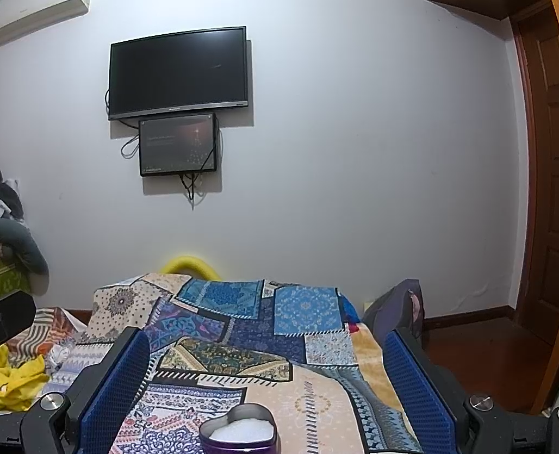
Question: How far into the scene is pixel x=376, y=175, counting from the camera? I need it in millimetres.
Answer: 1705

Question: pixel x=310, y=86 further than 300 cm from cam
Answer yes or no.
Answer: No

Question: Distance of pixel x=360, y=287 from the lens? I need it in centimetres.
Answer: 179.0

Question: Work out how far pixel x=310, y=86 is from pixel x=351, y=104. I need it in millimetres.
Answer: 232

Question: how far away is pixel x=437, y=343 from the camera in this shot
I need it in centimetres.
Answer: 169.6

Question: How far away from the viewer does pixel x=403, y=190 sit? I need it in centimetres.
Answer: 172.6

